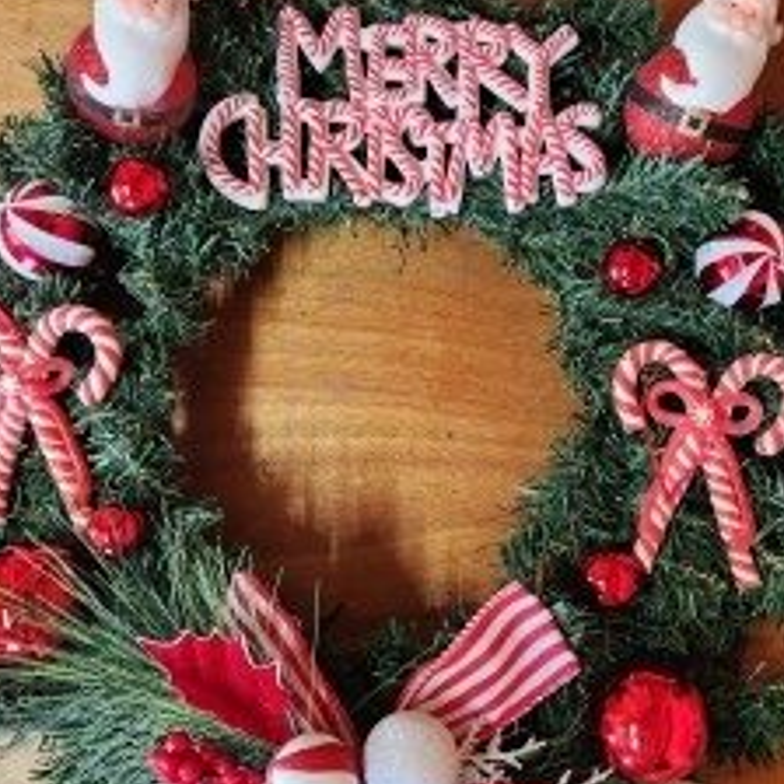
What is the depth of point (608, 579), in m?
0.584
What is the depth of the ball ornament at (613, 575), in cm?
60.0
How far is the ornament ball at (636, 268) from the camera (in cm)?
62.2
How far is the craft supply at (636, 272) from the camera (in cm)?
62.2
